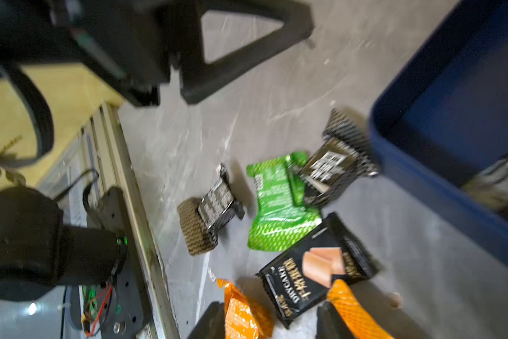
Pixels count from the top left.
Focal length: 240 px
If objects are stored in an array ordered by image column, with index 0 at the left, which gets the last index: the black cookie packet at x=329, y=254 or the orange packet at x=248, y=317?
the black cookie packet
Imagine showing someone this image flipped left-to-right; which object would they see farther left, the black cookie packet at x=329, y=254 or the orange packet at x=248, y=317?
the black cookie packet
